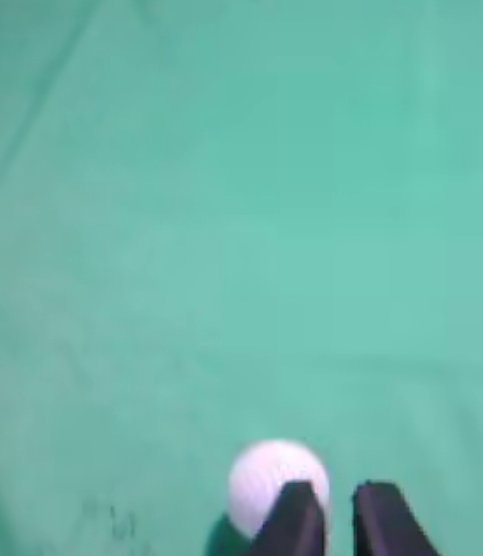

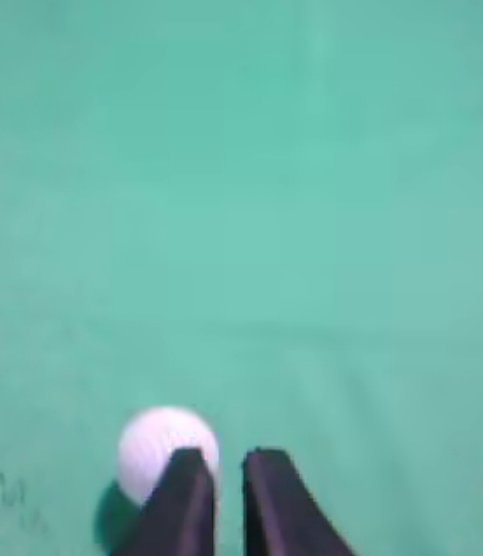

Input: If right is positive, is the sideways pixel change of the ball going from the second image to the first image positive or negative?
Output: positive
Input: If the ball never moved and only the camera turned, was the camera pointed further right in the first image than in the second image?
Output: no
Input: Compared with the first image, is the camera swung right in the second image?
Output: yes
